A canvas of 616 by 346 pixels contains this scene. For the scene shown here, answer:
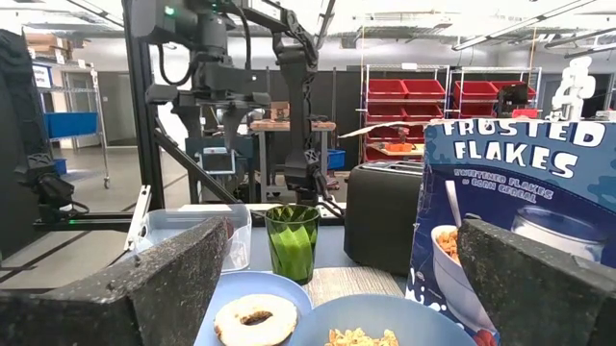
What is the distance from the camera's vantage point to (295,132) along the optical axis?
2.320 ft

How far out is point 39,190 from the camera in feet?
2.214

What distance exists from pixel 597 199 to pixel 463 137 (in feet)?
0.386

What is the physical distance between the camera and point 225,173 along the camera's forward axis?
247.7 centimetres

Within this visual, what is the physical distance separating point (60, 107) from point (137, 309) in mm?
4901

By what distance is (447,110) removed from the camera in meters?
3.769

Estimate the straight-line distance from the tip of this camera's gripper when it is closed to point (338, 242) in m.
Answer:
0.541

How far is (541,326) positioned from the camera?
71mm

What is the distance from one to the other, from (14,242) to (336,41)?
4359 millimetres

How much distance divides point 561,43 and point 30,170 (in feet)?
20.320

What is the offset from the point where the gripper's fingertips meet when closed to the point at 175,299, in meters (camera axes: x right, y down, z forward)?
(-0.043, 0.012, -0.035)

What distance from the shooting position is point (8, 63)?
1.819 ft

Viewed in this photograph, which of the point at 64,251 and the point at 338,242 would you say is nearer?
the point at 338,242

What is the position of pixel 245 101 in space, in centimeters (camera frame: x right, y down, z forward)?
(-9.8, -11.4, 48.5)

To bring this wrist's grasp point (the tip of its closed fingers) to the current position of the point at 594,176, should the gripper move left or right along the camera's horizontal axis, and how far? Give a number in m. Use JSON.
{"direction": "right", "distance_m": 0.191}

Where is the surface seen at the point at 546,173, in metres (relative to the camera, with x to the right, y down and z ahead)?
(0.189, -0.001, 0.245)

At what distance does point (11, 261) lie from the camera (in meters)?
2.371

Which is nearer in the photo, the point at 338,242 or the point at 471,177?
the point at 471,177

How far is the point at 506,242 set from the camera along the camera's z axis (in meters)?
0.082

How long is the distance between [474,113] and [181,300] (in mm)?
4224

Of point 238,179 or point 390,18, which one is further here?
point 390,18

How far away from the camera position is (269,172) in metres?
2.939

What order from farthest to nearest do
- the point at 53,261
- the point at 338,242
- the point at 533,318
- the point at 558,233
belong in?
1. the point at 53,261
2. the point at 338,242
3. the point at 558,233
4. the point at 533,318

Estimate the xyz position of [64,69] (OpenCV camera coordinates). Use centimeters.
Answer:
(-300.6, -128.9, 378.2)

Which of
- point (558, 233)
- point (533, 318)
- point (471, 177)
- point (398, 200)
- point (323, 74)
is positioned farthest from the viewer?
point (323, 74)

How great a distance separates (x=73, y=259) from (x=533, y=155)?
9.876 feet

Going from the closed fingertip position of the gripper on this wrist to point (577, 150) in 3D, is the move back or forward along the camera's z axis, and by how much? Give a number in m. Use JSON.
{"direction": "forward", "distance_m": 0.114}
